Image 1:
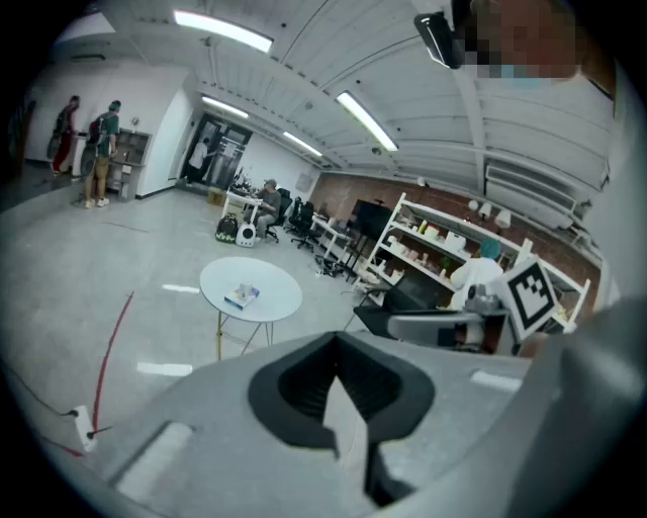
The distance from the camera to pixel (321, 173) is 5.9 m.
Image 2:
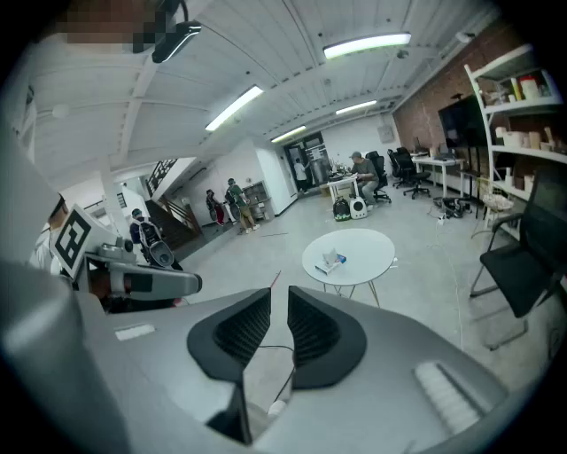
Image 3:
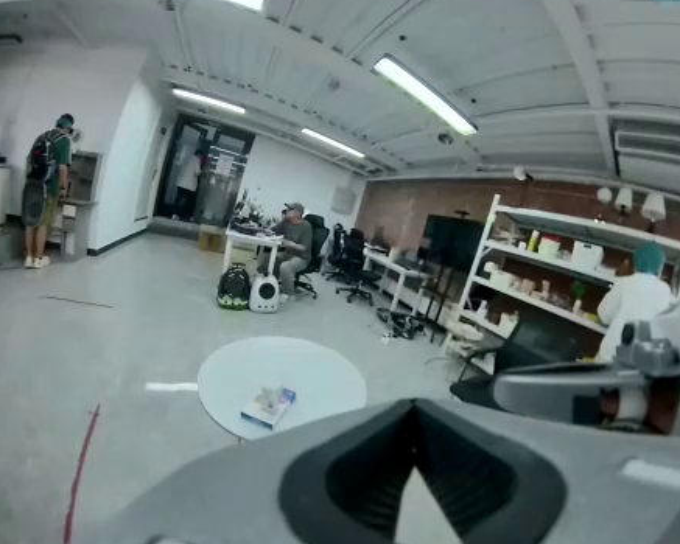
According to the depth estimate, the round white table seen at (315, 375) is 0.8 m from the camera.
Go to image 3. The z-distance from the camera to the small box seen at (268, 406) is 0.6 m.
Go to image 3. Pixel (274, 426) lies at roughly 0.5 m from the camera.
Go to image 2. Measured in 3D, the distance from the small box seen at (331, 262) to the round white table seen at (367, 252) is 0.2 m.
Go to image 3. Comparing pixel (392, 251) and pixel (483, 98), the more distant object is pixel (392, 251).
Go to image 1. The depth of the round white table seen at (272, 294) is 0.7 m.
